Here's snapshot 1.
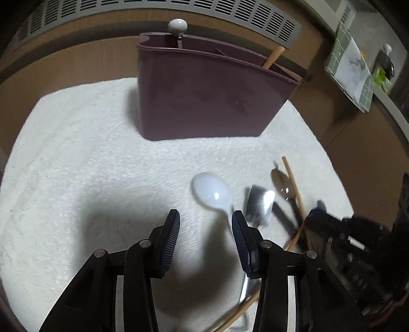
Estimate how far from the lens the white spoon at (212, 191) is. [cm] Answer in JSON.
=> {"estimate_cm": 15.6}
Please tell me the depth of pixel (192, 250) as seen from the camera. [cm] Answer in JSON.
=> {"estimate_cm": 12.1}
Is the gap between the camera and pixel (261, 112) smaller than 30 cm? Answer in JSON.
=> {"estimate": true}
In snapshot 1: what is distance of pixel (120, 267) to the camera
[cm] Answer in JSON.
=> {"estimate_cm": 6.2}
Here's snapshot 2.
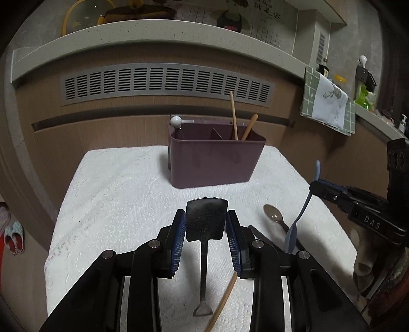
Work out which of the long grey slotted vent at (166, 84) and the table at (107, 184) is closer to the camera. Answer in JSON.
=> {"estimate": "table"}
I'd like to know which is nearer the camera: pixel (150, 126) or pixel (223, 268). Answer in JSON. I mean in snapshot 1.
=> {"estimate": "pixel (223, 268)"}
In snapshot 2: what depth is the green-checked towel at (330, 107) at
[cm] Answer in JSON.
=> {"estimate_cm": 45.4}
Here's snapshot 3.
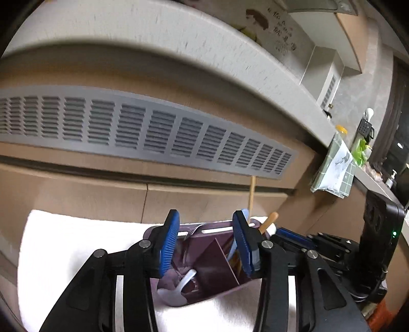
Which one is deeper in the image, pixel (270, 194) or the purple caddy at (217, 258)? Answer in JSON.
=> {"estimate": "pixel (270, 194)"}
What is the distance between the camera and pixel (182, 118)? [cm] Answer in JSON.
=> {"estimate_cm": 18.4}
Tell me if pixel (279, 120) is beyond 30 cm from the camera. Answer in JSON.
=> {"estimate": false}
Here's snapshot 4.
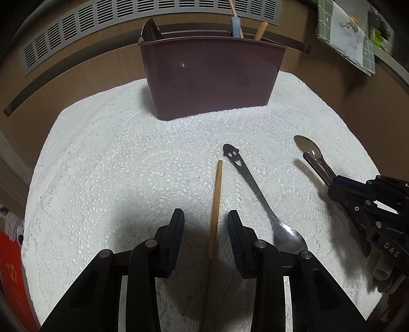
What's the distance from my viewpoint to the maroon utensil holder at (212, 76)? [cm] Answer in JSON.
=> {"estimate_cm": 15.8}
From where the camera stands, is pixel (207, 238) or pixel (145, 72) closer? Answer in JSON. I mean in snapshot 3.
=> {"estimate": "pixel (145, 72)"}
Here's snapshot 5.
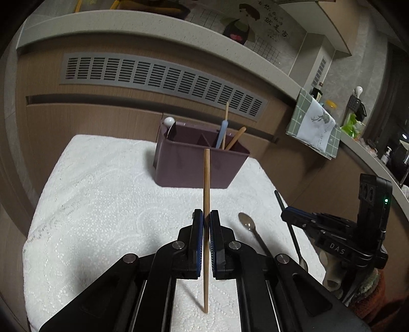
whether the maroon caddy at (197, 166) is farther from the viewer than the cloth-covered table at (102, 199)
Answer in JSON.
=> {"estimate": true}
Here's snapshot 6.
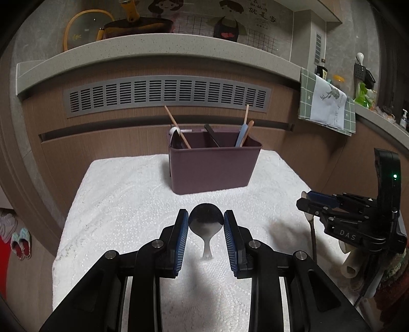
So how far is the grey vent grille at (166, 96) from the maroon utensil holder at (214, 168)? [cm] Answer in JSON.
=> {"estimate_cm": 22.0}
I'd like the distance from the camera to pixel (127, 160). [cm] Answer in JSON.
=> {"estimate_cm": 39.3}
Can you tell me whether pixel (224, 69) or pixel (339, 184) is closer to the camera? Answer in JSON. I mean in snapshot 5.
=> {"estimate": "pixel (224, 69)"}
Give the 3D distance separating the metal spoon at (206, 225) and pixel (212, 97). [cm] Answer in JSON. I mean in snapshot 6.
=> {"estimate_cm": 35.8}
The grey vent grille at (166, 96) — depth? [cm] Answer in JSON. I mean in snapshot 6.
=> {"estimate_cm": 34.9}
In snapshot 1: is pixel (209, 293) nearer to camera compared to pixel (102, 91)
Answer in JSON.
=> {"estimate": true}
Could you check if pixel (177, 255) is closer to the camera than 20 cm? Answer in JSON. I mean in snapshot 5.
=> {"estimate": true}
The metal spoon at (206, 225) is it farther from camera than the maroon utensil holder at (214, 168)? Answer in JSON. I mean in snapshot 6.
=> {"estimate": false}
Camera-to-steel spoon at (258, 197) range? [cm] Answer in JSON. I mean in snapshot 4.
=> {"estimate_cm": 13.8}
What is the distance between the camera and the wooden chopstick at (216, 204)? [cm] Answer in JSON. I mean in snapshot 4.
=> {"estimate_cm": 13.3}
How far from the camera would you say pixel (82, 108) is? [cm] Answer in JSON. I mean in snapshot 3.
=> {"estimate_cm": 12.6}
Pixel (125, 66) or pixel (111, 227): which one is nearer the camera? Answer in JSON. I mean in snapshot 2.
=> {"estimate": "pixel (111, 227)"}
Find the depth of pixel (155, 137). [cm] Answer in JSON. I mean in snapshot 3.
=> {"estimate_cm": 18.7}
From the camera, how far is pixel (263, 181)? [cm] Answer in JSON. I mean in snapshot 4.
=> {"estimate_cm": 14.8}
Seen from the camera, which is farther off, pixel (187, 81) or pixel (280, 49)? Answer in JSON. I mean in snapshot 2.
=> {"estimate": "pixel (280, 49)"}
